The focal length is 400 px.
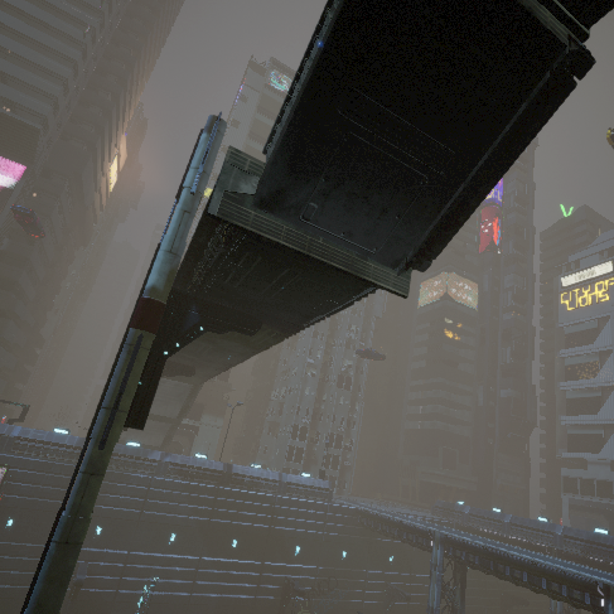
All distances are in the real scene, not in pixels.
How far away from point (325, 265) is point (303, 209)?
1463 millimetres

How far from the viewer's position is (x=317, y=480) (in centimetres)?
4326

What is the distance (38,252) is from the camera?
53.4 m

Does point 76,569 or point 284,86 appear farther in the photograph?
point 284,86

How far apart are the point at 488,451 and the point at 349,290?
69.7m

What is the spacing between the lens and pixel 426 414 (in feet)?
237

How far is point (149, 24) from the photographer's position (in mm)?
66135

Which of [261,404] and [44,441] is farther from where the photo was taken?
[261,404]

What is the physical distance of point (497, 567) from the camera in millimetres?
26507

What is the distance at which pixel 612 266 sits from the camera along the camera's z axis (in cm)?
6642

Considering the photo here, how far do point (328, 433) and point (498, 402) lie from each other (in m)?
35.1

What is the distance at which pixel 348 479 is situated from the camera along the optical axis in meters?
60.4

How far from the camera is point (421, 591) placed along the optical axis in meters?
43.7

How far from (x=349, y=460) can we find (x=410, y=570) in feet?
62.0

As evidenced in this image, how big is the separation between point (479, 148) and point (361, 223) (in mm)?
3118

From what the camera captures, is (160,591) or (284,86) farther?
(284,86)

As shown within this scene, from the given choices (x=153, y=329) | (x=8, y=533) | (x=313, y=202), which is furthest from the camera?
(x=8, y=533)

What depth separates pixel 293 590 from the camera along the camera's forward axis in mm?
36178

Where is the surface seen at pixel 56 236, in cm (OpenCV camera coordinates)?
(-3368, -940, 5745)

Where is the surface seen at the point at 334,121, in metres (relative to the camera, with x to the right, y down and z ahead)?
(0.61, -3.82, 8.51)

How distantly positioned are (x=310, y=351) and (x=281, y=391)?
9.11 m

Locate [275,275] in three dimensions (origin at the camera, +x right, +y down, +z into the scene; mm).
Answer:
(-908, -928, 12305)

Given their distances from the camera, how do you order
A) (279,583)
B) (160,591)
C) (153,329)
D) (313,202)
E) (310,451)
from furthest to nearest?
1. (310,451)
2. (279,583)
3. (160,591)
4. (153,329)
5. (313,202)
